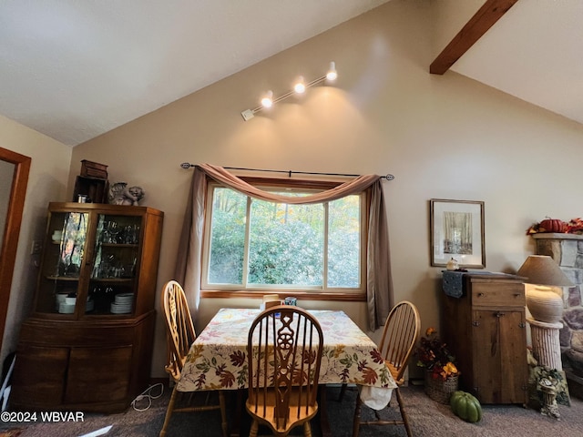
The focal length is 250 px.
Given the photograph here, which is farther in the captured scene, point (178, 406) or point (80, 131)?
point (80, 131)

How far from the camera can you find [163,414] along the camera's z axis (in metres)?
1.88

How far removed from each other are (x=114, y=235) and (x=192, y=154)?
1038 mm

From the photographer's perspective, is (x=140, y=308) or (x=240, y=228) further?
(x=240, y=228)

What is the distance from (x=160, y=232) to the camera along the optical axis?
2387 mm

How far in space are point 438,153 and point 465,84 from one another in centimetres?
90

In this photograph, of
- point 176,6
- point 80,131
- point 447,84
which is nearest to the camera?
point 176,6

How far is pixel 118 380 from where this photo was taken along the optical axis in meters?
1.89

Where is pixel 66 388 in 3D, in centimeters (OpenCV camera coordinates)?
(-169, 127, 185)

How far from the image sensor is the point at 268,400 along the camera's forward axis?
1.40m

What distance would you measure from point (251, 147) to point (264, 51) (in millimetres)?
997

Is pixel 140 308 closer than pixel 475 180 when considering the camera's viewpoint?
Yes

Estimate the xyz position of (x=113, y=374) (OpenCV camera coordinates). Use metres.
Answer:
(-1.36, 1.20, 1.89)

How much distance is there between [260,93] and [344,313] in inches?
94.7

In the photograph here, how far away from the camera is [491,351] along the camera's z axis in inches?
83.2

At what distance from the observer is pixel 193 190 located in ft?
7.78

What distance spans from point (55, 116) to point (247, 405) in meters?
2.71

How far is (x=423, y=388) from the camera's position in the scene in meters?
2.36

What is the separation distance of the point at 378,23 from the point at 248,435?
4083 millimetres

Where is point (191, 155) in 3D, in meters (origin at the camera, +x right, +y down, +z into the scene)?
(-1.02, -0.65, 2.53)

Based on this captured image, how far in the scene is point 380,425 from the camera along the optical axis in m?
1.80

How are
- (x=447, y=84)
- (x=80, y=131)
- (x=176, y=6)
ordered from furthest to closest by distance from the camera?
(x=447, y=84) > (x=80, y=131) > (x=176, y=6)

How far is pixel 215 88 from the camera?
2.62 m
